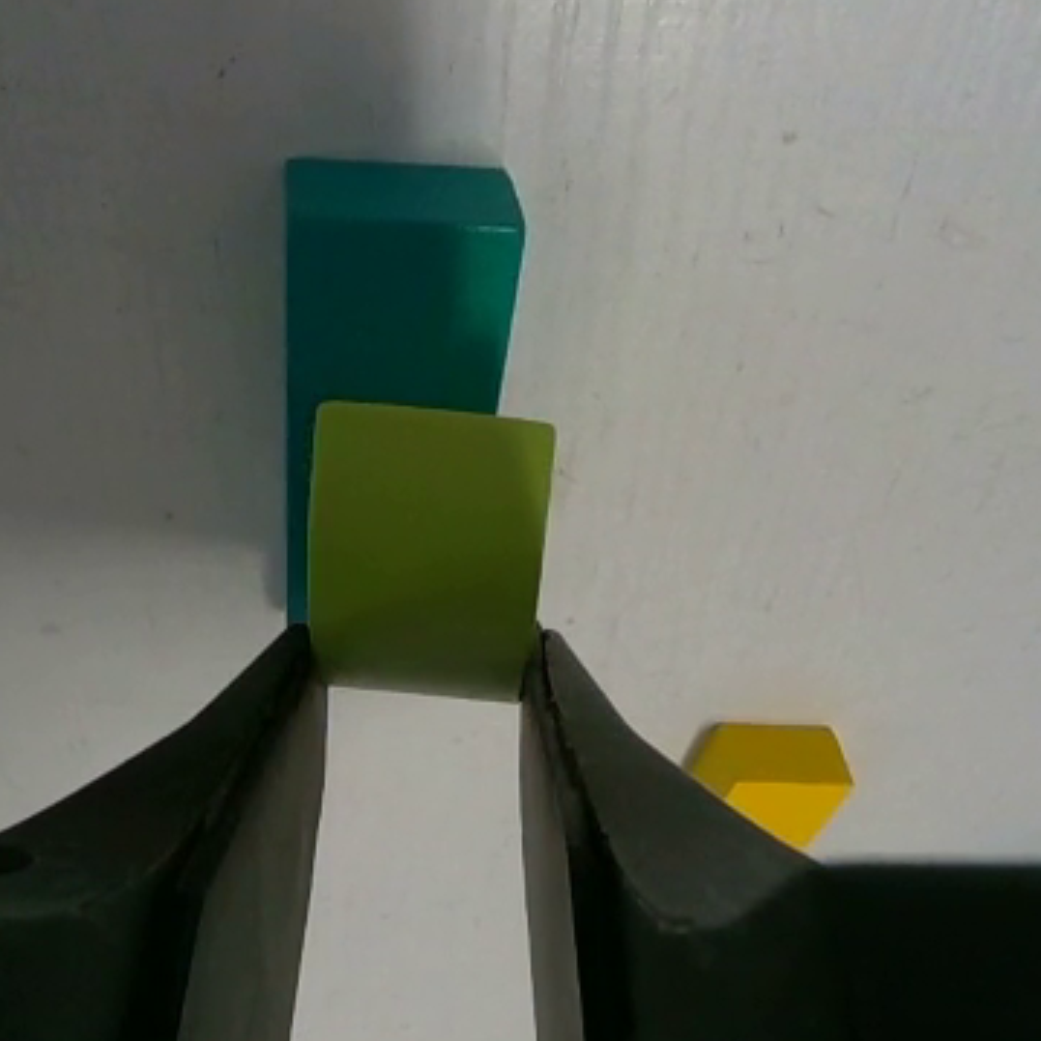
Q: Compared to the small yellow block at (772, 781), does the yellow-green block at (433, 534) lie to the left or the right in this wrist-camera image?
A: left
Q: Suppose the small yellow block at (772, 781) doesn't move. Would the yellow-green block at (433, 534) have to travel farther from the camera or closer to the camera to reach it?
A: farther
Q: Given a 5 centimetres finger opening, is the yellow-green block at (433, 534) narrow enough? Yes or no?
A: yes
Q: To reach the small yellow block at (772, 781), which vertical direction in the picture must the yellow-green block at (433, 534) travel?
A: down
